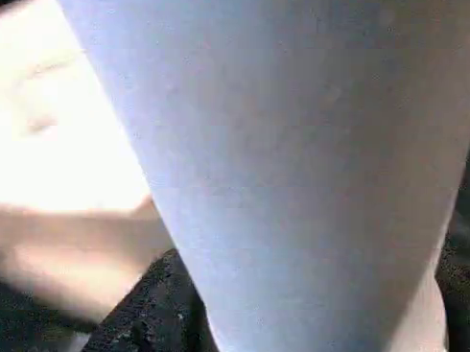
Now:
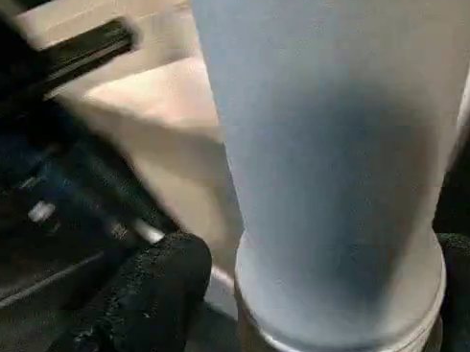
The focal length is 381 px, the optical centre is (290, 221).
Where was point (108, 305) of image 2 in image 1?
on the gripper
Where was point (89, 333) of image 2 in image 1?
on the gripper
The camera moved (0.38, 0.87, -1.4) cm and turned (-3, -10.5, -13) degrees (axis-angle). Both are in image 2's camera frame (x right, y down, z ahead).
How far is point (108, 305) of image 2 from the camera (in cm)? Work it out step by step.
In image 1: it moves with the camera, so can't triangulate
Depth by eye ≈ 6.9 cm
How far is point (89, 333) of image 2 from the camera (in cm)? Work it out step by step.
In image 1: it moves with the camera, so can't triangulate
Depth by eye ≈ 6.3 cm
